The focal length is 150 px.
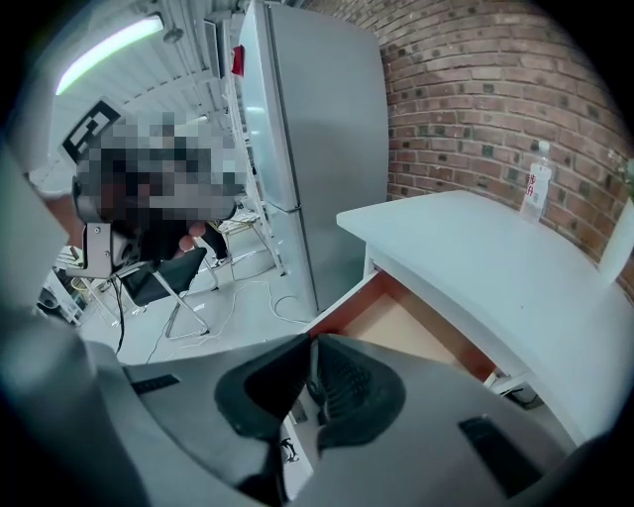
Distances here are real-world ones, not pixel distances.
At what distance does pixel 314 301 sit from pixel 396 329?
0.56 meters

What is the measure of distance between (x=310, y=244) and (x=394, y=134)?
683 millimetres

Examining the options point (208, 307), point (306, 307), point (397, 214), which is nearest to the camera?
point (397, 214)

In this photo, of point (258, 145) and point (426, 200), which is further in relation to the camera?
point (258, 145)

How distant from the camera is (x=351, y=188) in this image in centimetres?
58.5

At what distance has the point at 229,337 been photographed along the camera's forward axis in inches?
32.83

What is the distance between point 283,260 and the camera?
3.410ft

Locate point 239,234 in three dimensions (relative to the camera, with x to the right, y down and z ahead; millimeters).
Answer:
(-1136, -372, 2066)

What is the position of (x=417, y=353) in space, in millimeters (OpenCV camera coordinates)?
(207, 192, 243)

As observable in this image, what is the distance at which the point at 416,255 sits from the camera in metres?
0.15

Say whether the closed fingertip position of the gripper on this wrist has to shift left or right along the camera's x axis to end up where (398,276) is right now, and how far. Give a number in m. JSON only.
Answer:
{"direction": "right", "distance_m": 0.143}

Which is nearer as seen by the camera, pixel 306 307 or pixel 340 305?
pixel 340 305

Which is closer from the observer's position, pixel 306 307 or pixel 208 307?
pixel 306 307

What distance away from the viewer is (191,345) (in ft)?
2.54

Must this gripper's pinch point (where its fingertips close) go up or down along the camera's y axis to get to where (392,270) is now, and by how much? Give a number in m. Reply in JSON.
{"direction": "up", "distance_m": 0.033}

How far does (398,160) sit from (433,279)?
0.77 metres

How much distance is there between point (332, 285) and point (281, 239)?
37.5cm

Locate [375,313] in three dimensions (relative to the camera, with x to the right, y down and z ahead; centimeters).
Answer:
(14.5, 13.2, 34.0)

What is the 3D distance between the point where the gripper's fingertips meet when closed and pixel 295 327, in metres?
0.87

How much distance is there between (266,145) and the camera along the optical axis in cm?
43.0

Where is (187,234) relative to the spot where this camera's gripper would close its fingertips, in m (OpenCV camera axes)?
(-0.128, -0.079, 0.022)

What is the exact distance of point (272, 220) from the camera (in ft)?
2.70

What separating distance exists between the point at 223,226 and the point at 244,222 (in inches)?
8.55

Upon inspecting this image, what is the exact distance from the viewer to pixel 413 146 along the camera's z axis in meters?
0.51

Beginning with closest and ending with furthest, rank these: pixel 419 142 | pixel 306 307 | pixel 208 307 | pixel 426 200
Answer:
1. pixel 426 200
2. pixel 419 142
3. pixel 306 307
4. pixel 208 307

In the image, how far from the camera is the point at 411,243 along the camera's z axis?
0.17 m

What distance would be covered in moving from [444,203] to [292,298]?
1.01m
